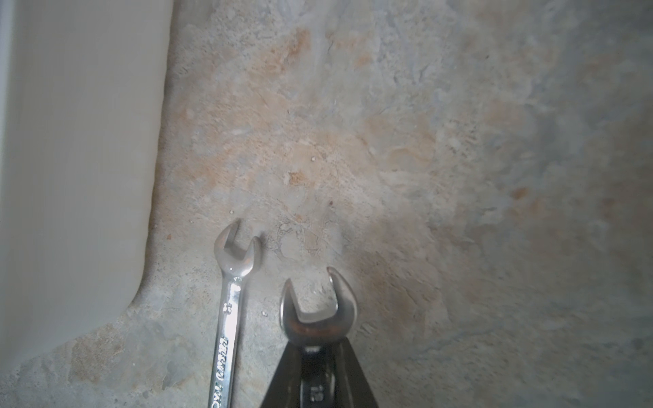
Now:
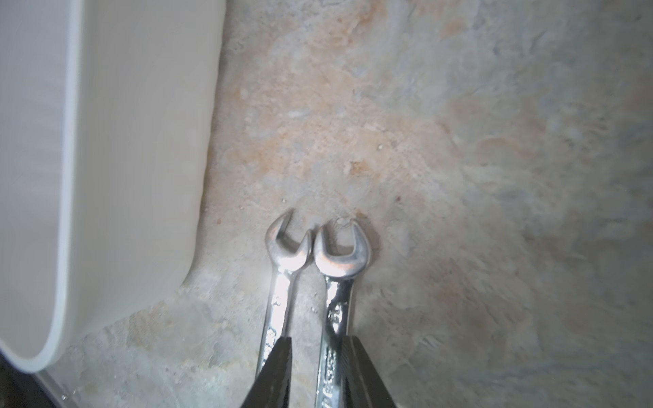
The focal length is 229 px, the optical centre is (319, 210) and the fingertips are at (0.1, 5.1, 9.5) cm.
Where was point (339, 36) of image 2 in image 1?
[273, 65]
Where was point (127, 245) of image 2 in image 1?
[66, 263]
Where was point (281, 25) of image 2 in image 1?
[222, 53]
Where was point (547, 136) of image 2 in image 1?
[437, 145]
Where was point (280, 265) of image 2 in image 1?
[229, 273]
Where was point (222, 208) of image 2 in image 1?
[172, 223]
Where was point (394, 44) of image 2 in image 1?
[318, 72]
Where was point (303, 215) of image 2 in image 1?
[250, 224]
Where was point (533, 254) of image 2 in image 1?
[437, 241]
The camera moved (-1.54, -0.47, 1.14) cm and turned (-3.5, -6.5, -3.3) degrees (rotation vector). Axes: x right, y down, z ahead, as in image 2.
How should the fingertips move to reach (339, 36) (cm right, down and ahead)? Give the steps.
Same point in image 1: (273, 65)
Lens distortion: small
With the camera's turn undone = (273, 65) rotated by (3.5, 6.5, 3.3) degrees = (307, 45)
Shift in x = 307 - 339 = -32 px
Pixels from centre = 307 - 319 = -12 px
Depth = (focal length · move right - pixels from centre · move ahead) / shift = (229 · (-1.54) - (-12) · 1.14) / (-32) = (-352.66 - (-13.68)) / (-32) = -338.98 / (-32) = 10.6 cm
Right of the camera ≈ 0.9 cm
Down from the camera ≈ -7.5 cm
From the fingertips = (right, down, depth) - fingertips = (0.9, -7.5, 10.6) - (0.1, 5.1, 9.5) = (0.8, -12.6, 1.1) cm
Would closing now pinch that exact spot? no
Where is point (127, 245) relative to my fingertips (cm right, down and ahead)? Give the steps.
Same point in image 1: (66, 263)
Lens distortion: small
With the camera's turn undone = (66, 263) rotated by (3.5, 6.5, 3.3) degrees = (118, 231)
Shift in y = 231 - 245 = -14 px
Pixels from centre = 231 - 210 = 21 px
Depth = (focal length · move down - pixels from centre · move ahead) / shift = (229 · (-0.47) - 21 · 1.14) / (-14) = (-107.63 - 23.94) / (-14) = -131.57 / (-14) = 9.4 cm
Right of the camera = (x - centre x) · depth / focal length = (127 - 319) · 9.4 / 229 = -7.9 cm
Down from the camera = (y - centre y) · depth / focal length = (245 - 210) · 9.4 / 229 = 1.4 cm
From the fingertips = (right, down, depth) - fingertips = (-7.9, 1.4, 9.4) - (0.1, 5.1, 9.5) = (-8.0, -3.7, -0.1) cm
Would closing now pinch that exact spot? no
